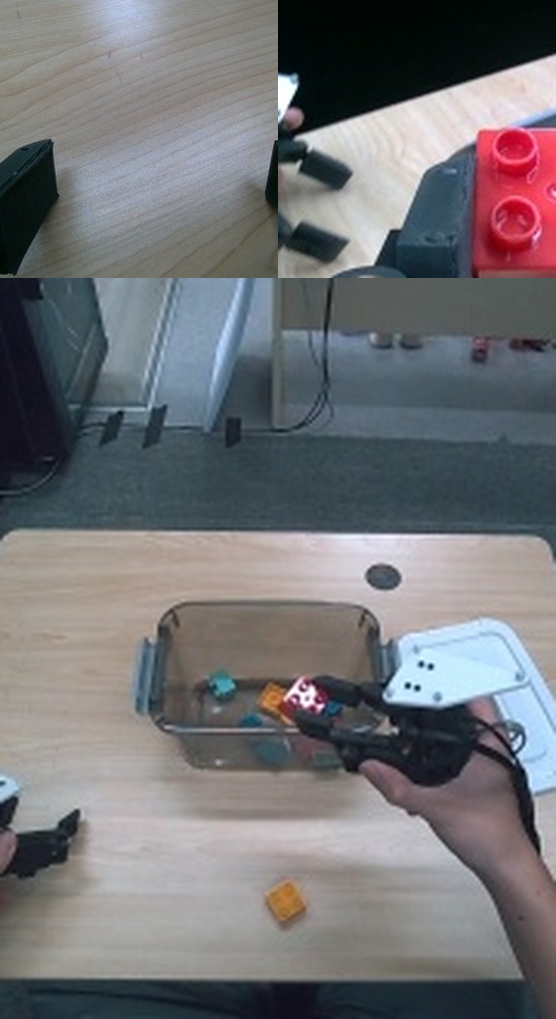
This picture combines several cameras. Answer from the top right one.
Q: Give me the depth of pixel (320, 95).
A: About 111.8 centimeters.
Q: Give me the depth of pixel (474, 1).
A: About 119.2 centimeters.
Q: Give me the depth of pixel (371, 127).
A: About 55.4 centimeters.
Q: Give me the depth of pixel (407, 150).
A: About 51.1 centimeters.
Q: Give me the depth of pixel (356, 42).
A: About 110.5 centimeters.
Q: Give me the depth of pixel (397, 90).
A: About 119.7 centimeters.
